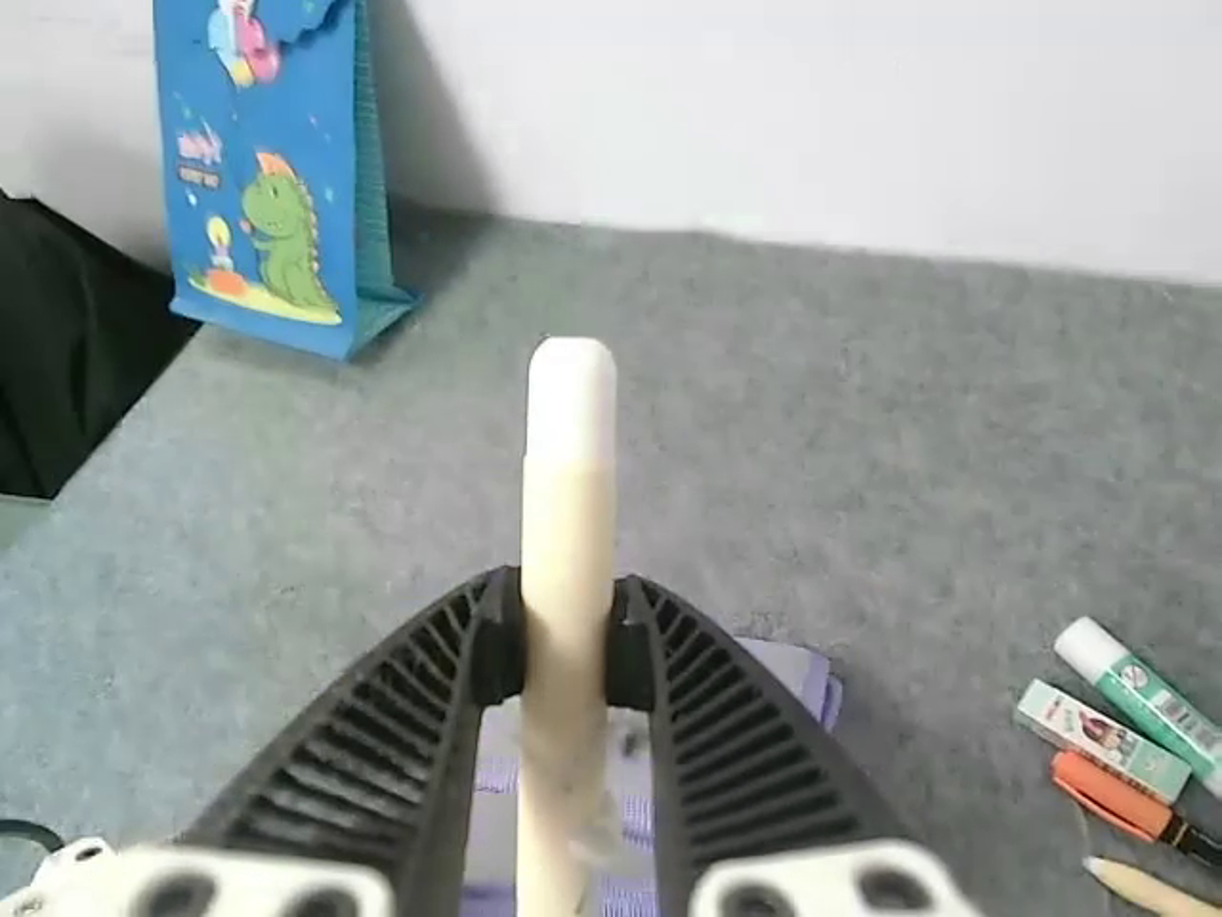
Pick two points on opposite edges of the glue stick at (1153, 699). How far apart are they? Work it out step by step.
True size ≈ 2.0 cm
Edge pixels: (1133, 723), (1168, 683)
Size in pixels = sqrt((1168 - 1133)^2 + (723 - 683)^2) = 53 px
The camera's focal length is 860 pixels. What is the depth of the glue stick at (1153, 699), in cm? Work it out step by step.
Distance = focal length * true size / size in pixels = 860 * 2.0 / 53 = 32.5 cm
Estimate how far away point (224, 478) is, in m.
0.594
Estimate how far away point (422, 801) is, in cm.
8.4
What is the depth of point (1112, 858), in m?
0.319
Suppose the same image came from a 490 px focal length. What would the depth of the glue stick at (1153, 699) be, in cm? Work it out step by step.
Distance = focal length * true size / size in pixels = 490 * 2.0 / 53 = 18.5 cm
